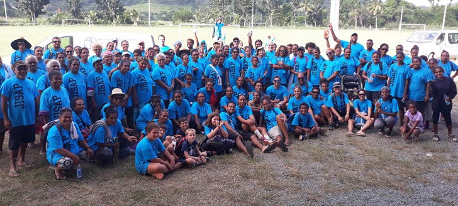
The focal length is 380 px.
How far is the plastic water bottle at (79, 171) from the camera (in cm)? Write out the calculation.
Endpoints: (78, 164), (79, 178)
Real span ≈ 19.0 cm
Span in the image = √((79 − 78)² + (178 − 164)²) = 14 px
Distance = focal length × real span / span in the image = 380 × 19.0 / 14 = 515.7 cm
